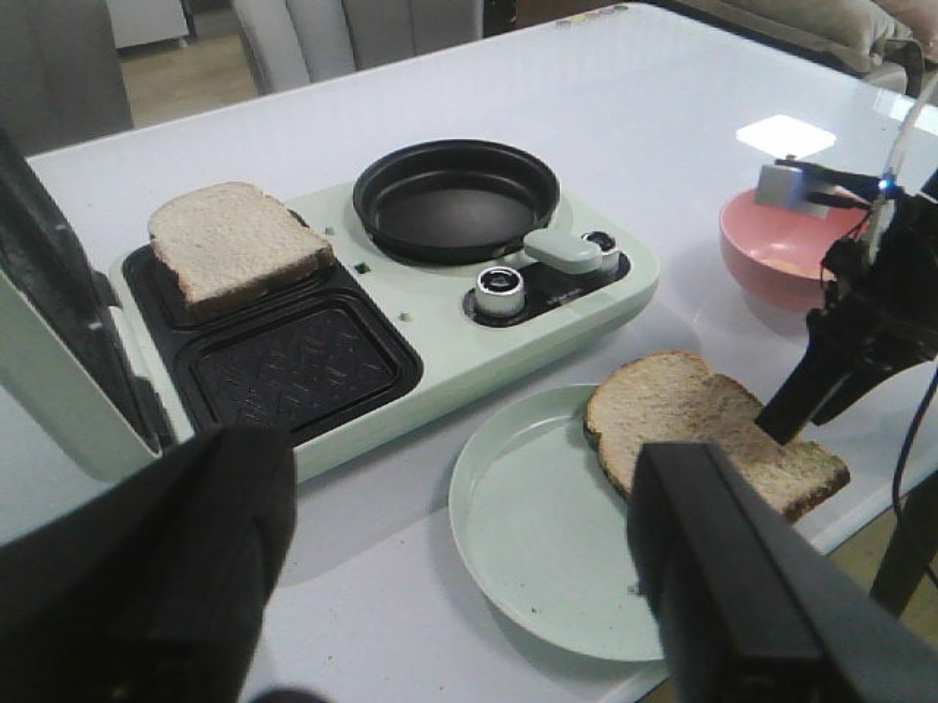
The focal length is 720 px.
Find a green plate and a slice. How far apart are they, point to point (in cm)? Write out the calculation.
Green plate: pixel (538, 516), depth ~ 43.0 cm
Slice: pixel (229, 240), depth ~ 53.6 cm
Difference across the image ~ 28.2 cm
Depth difference = 53.6 - 43.0 = 10.6 cm
Distance = sqrt(difference across the image**2 + depth difference**2) = sqrt(28.2**2 + 10.6**2) = 30.1 cm
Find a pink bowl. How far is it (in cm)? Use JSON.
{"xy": [773, 248], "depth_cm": 60.8}
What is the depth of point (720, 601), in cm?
7.8
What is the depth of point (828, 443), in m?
0.476
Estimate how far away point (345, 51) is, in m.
1.394
